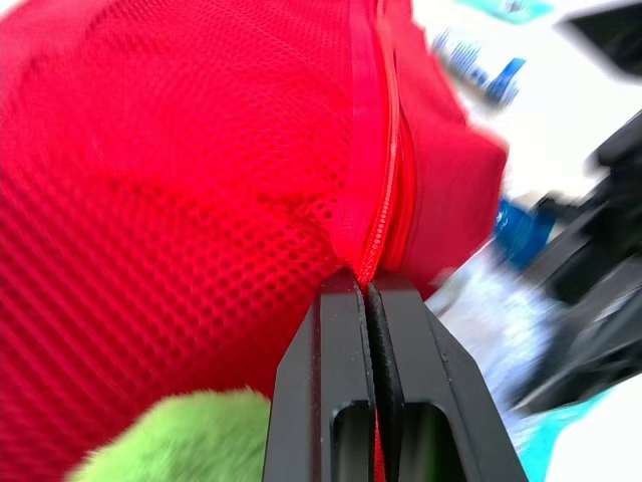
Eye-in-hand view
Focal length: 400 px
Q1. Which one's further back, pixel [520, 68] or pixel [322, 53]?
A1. pixel [520, 68]

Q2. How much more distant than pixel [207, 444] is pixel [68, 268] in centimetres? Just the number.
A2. 2.6

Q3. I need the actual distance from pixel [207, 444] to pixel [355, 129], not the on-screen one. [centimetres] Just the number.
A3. 9.4

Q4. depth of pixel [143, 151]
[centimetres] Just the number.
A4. 11.9

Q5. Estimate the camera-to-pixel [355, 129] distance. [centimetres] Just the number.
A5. 12.4

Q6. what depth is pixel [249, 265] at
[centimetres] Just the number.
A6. 10.6

